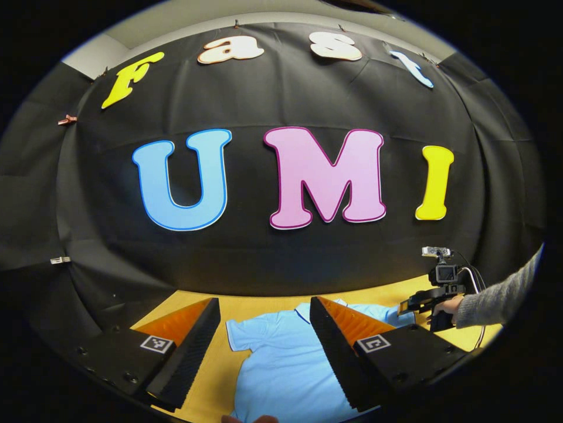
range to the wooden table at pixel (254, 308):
55.7 cm
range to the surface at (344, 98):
45.9 cm
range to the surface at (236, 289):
59.7 cm
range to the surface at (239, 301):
60.1 cm
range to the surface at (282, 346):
37.0 cm
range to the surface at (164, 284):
58.7 cm
